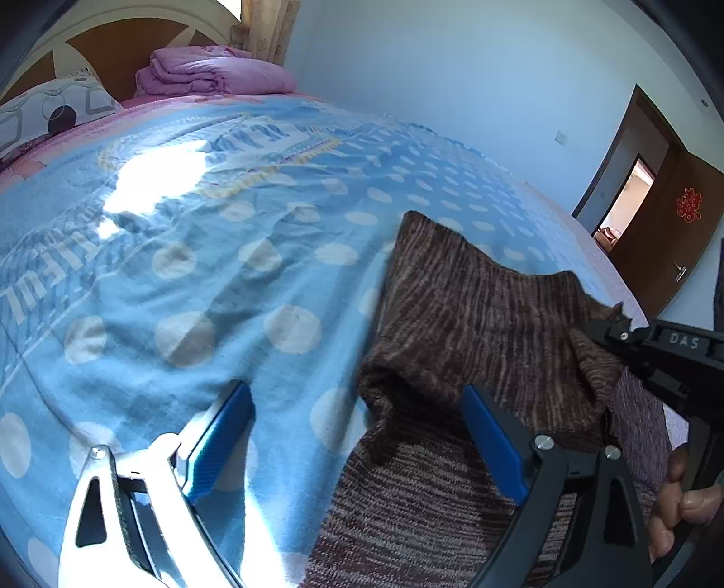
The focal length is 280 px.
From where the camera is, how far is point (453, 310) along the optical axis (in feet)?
0.54

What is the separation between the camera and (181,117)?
338mm

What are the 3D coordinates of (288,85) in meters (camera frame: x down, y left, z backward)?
(-0.941, 0.274, -0.862)

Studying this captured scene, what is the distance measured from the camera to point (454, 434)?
11.3cm

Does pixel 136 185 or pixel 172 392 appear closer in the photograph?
pixel 172 392

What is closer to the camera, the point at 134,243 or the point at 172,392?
the point at 172,392

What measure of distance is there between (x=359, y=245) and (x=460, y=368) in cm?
11.6

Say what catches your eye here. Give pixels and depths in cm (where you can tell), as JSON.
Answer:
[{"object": "folded pink quilt", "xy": [212, 75]}, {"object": "blue polka-dot blanket", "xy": [189, 281], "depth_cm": 12.9}, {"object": "patterned pillow", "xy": [49, 109]}]

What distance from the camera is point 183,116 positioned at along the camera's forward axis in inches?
13.58

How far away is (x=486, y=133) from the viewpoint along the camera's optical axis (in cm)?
154.7

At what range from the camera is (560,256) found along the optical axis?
1.176 feet

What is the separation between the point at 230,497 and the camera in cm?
7.4

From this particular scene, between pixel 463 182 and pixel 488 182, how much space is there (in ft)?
0.52

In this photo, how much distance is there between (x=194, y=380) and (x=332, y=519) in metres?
0.08

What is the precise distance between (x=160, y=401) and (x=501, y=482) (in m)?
0.13

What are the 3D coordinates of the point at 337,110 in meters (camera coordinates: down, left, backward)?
(-0.584, 0.048, -0.662)

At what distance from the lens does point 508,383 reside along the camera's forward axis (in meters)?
0.14

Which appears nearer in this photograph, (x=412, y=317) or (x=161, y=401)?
(x=161, y=401)
